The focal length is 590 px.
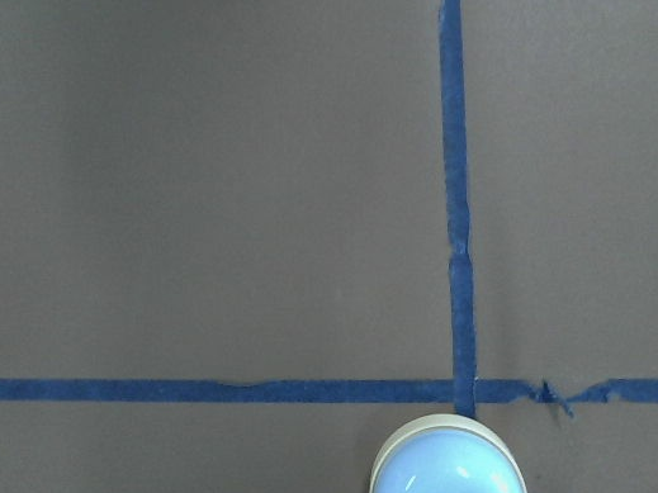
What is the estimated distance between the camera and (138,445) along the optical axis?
272 mm

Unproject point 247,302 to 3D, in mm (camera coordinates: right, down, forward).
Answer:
(-37, 25, 267)

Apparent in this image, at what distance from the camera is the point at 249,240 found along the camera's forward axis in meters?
0.27

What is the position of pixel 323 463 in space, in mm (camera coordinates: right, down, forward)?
(-2, 96, 262)

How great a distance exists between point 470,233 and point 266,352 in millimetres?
105

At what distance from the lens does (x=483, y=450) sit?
0.23 meters

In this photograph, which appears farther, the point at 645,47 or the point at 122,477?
the point at 122,477

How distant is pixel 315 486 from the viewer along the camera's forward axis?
0.26 meters

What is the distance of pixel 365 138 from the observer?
0.860 feet

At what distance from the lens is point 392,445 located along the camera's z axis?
24.5 centimetres

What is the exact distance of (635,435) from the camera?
246mm

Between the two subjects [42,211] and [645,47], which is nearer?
[645,47]

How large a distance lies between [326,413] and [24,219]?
0.551 feet

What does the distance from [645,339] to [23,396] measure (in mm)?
281

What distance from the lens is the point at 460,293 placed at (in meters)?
0.26

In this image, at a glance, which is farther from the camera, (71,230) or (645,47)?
(71,230)

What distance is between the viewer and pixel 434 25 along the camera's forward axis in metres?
0.26

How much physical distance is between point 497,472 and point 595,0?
0.665 ft

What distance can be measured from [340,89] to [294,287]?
9.2 centimetres

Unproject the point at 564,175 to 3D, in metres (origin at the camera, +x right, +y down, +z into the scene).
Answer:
(0.102, -0.031, 0.251)

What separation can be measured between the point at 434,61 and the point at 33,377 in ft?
0.77
